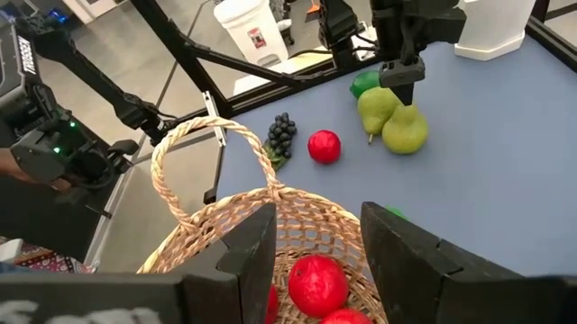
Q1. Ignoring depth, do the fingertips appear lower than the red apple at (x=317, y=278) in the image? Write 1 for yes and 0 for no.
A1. 0

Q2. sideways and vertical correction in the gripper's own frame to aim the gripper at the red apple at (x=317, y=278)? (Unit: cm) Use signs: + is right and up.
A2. (2.5, -21.2)

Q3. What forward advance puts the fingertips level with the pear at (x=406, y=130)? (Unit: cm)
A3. 39.3

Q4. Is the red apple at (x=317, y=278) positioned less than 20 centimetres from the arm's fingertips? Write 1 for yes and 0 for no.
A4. 0

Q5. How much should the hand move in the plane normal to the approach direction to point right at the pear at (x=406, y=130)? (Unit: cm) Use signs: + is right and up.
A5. (18.9, -6.5)

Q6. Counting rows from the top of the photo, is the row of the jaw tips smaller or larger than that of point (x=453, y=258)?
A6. smaller

